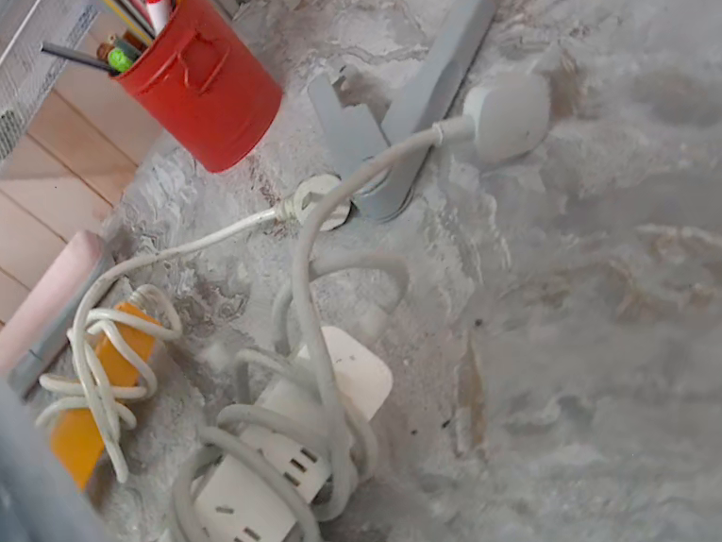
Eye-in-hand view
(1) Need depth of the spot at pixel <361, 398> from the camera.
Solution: about 271mm
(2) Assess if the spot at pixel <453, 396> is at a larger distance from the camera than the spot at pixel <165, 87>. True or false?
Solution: false
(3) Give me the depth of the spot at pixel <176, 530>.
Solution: about 253mm
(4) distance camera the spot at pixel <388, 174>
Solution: about 377mm
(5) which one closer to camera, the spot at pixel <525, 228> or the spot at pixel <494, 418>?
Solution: the spot at pixel <494, 418>
